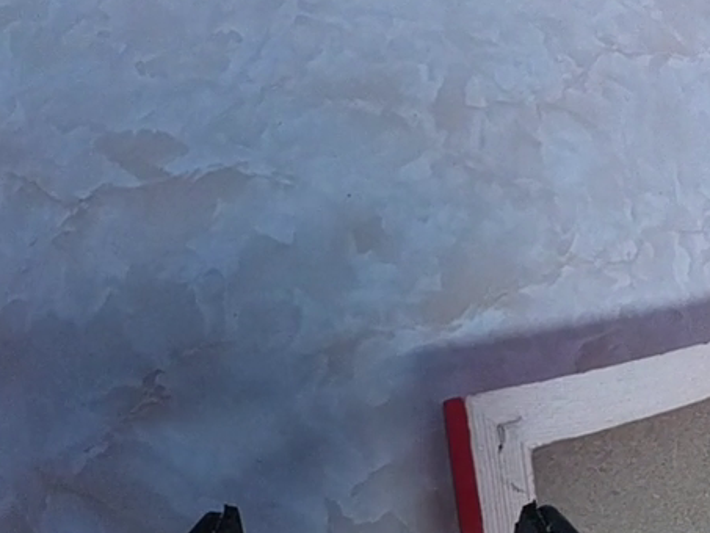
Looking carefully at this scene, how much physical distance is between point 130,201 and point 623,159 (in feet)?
0.526

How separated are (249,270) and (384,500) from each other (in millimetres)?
71

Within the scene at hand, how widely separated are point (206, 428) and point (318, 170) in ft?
0.259

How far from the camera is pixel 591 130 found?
6.94 inches

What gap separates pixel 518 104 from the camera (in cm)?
17.5

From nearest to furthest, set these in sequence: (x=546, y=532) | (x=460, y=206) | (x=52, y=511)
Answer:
(x=546, y=532)
(x=52, y=511)
(x=460, y=206)

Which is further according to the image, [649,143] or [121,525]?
[649,143]

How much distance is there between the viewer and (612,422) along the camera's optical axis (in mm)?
128

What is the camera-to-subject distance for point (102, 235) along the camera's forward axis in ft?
0.483

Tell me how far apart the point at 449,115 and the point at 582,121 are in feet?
0.162

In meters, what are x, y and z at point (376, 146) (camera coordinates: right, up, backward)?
(0.007, 0.036, -0.164)

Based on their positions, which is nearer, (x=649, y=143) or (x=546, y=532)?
(x=546, y=532)

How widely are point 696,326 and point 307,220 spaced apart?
0.131 meters

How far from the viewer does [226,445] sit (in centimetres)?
13.5

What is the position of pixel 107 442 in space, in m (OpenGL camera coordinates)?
(-0.066, -0.046, -0.131)

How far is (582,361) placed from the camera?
0.152 m

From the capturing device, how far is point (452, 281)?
15.5 centimetres

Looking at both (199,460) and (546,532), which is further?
(199,460)

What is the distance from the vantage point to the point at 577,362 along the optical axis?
15.2cm

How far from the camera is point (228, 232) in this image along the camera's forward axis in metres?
0.152

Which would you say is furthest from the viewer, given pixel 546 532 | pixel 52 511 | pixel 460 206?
pixel 460 206

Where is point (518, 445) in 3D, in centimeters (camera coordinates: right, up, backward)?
(3.9, -4.3, -12.3)

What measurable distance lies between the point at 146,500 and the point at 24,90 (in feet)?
0.446
